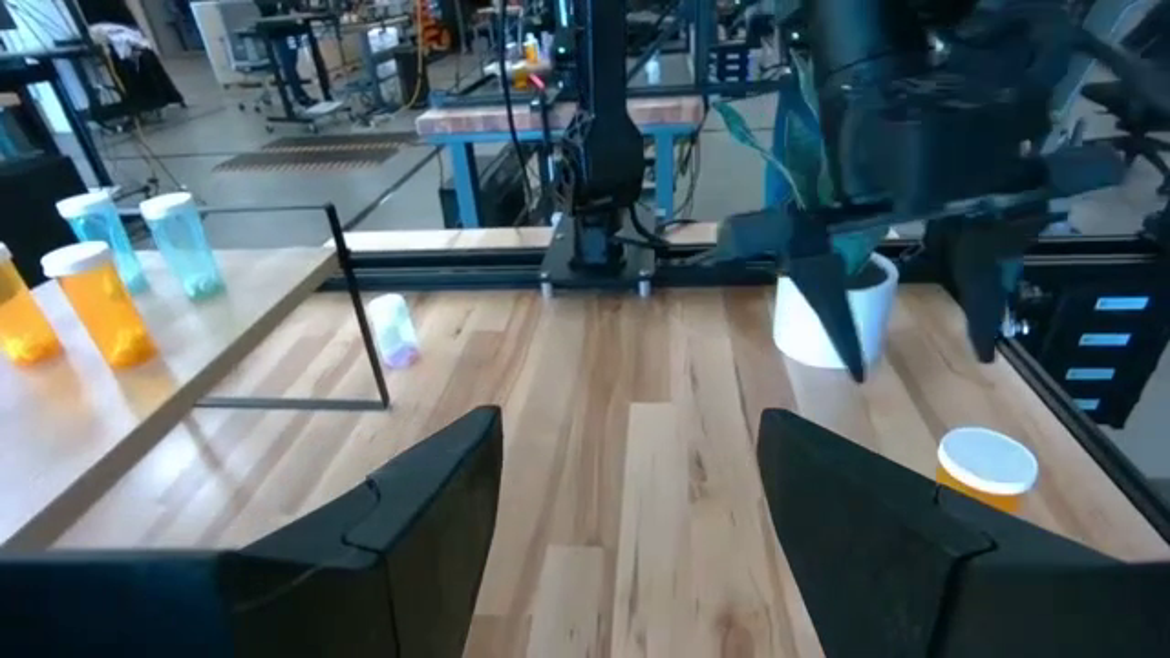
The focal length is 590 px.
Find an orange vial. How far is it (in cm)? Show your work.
Location: (79, 264)
Edges: (69, 245), (126, 366)
Size in the image = sqrt((126 - 69)^2 + (366 - 245)^2) = 134 px
Real size: about 6.6 cm
Depth = focal length * real size / size in the image = 590 * 6.6 / 134 = 29.1 cm
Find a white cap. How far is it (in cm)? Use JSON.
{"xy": [984, 457], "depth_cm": 32.2}
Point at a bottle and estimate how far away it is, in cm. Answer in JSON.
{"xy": [86, 209], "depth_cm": 37.2}
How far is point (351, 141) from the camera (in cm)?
446.8
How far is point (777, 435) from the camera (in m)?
0.10
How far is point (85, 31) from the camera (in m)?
3.57
